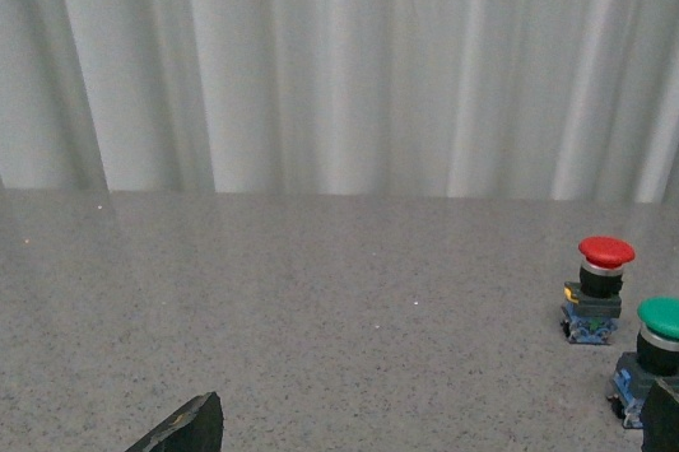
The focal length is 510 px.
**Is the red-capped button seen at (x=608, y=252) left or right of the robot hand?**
For the red-capped button seen at (x=608, y=252), it's right.

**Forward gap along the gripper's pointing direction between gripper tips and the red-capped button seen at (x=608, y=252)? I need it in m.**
0.242 meters or so.

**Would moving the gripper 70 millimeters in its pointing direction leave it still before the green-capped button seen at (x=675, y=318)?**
Yes.

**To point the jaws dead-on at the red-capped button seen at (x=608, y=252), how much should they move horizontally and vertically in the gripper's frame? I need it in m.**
To line the gripper up with the red-capped button seen at (x=608, y=252) in its own frame, it should move 0.152 meters right and 0.079 meters down.

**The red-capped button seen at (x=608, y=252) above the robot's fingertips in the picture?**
Yes.

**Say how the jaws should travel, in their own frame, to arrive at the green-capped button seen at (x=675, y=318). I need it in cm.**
Move 15.6 centimeters right, 8.0 centimeters down and 15.7 centimeters forward.

